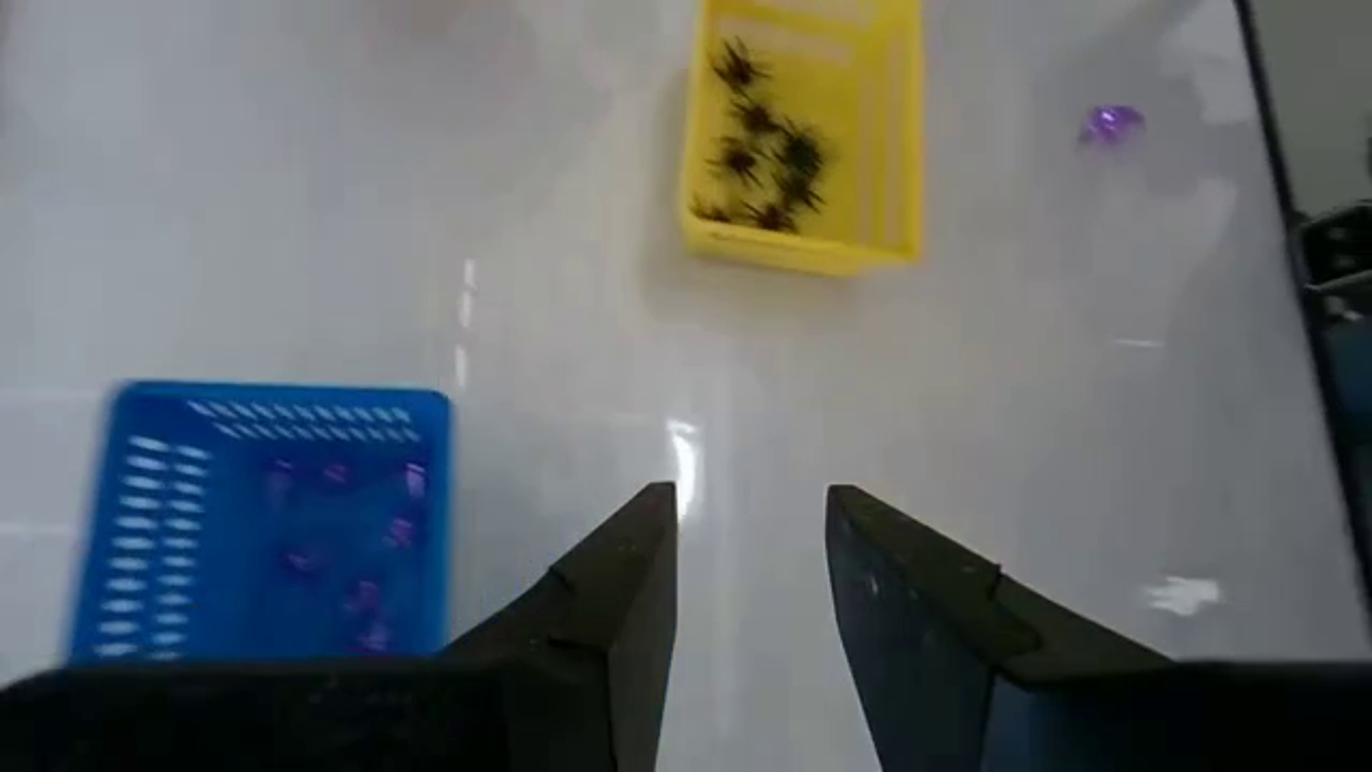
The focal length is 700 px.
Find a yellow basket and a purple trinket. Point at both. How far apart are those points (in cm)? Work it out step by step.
Yellow basket: pixel (837, 46), depth ≈ 37.7 cm
Purple trinket: pixel (1111, 125), depth ≈ 42.6 cm
Offset in the image plane ≈ 18.2 cm
Depth offset = 42.6 - 37.7 = 4.9 cm
Distance = sqrt(offset in the image plane^2 + depth offset^2) = sqrt(18.2^2 + 4.9^2) = 18.8 cm
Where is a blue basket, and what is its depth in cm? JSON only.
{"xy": [269, 550], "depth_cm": 28.5}
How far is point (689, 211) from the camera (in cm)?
29.8
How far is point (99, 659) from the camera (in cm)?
22.8
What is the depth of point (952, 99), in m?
0.41
